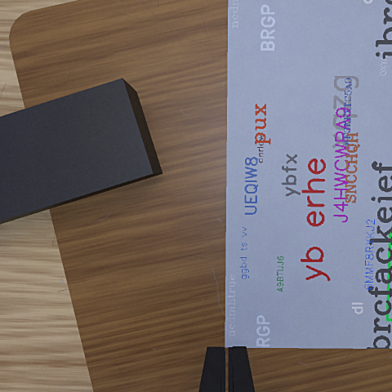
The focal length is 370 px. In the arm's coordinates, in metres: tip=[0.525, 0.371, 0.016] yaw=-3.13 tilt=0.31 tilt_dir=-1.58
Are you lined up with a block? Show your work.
Block: pixel (39, 158)
Going straight down, the gripper lands at: (226, 345)
Error right in the picture ≈ -0.060 m
Error up in the picture ≈ 0.072 m
Picture right, in the arm's axes = (cos(yaw), sin(yaw)) = (cos(-3.13), sin(-3.13)) = (-1.000, -0.012)
Picture up, in the arm's axes = (-sin(yaw), cos(yaw)) = (0.012, -1.000)
Move = error right × picture right + error up × picture up = -0.060 × (-1.000, -0.012) + 0.072 × (0.012, -1.000) = (0.061, -0.071) m
New position = tip + move = (0.525, 0.371) + (0.061, -0.071) = (0.586, 0.300) m
Length of the move = √(0.061² + (-0.071)²) = 0.094 m
Lined up (within 0.02 m)? 0.094 ≥ 0.02, so no
